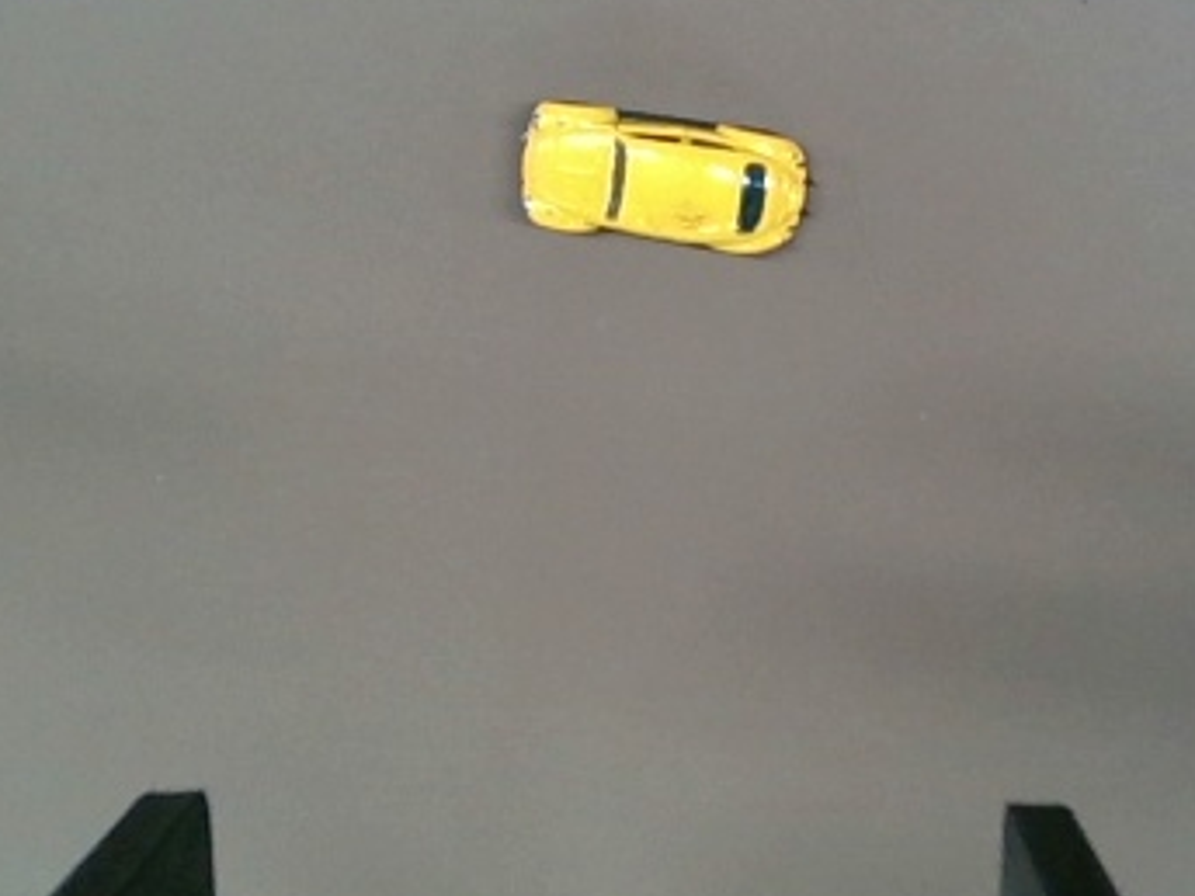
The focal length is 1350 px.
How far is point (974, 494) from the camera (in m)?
0.546
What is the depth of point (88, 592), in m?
0.571
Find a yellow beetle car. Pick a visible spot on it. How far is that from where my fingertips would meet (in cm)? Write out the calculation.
Where the fingertips would meet: at (618, 831), depth ≈ 16.4 cm
Yellow beetle car: at (602, 171), depth ≈ 49.0 cm
Forward = object depth - fingertip depth = 49.0 - 16.4 = 32.6 cm
Right of the fingertips ≈ -2.7 cm
Down from the fingertips ≈ -12.2 cm
Straight-line distance = sqrt(forward^2 + right^2 + down^2) = sqrt(32.6^2 + (-2.7)^2 + (-12.2)^2) = 34.9 cm
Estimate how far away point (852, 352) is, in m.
0.533
